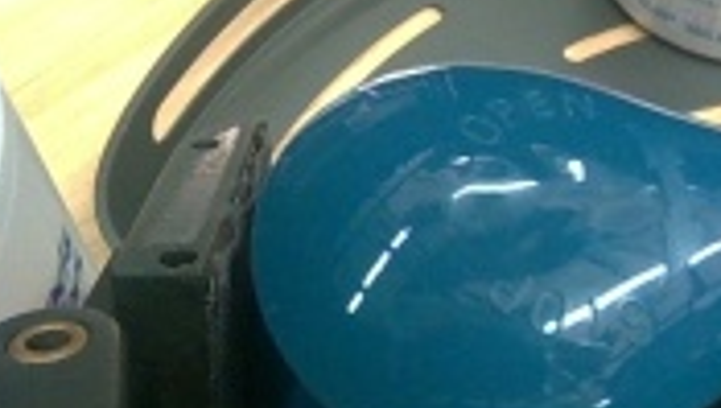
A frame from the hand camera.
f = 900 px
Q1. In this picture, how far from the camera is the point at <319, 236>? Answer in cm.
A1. 7.7 cm.

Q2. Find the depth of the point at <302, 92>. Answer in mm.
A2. Approximately 284 mm.

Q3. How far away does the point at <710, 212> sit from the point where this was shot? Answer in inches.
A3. About 2.9 in from the camera.

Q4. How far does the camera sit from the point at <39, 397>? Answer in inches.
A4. Around 2.6 in.

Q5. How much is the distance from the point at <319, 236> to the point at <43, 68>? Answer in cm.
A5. It comes to 24.3 cm.

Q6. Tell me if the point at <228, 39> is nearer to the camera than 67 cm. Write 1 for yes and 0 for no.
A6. 1

